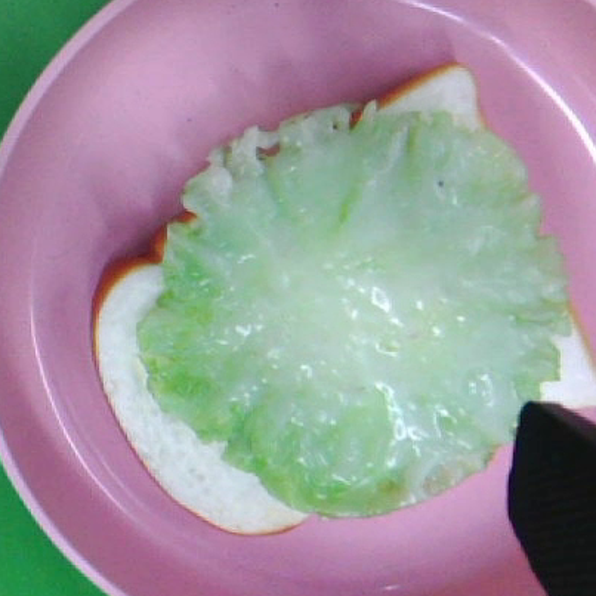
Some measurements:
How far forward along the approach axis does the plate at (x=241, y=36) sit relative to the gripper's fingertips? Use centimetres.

roughly 11 centimetres

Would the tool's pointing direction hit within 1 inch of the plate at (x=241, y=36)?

no

